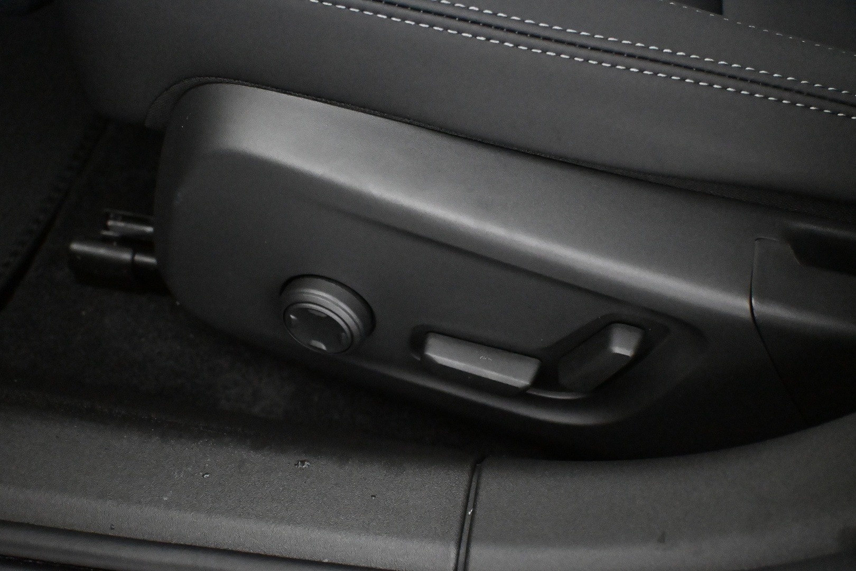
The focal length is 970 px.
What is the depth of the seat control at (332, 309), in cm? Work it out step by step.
Edges: (282, 314), (371, 314)
Actual span ≈ 4.8 cm
Span in the image = 371 − 282 = 89 px
Distance from the camera = focal length × actual span / span in the image = 970 × 4.8 / 89 = 52.3 cm
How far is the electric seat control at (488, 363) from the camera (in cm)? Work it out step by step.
Edges: (422, 352), (533, 380)
Actual span ≈ 6.0 cm
Span in the image = √((533 − 422)² + (380 − 352)²) = 114 px
Distance from the camera = focal length × actual span / span in the image = 970 × 6.0 / 114 = 51.1 cm
